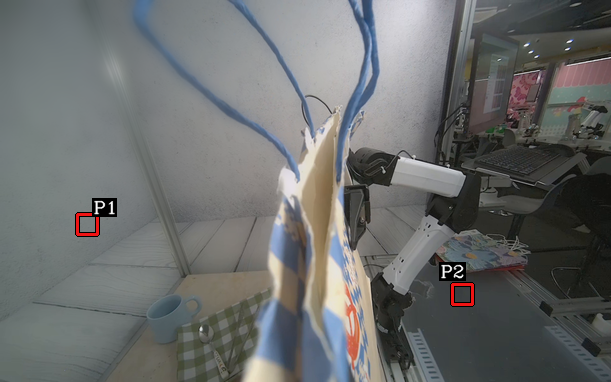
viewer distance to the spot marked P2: 27 in
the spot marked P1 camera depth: 22 in
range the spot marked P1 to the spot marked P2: 43 in
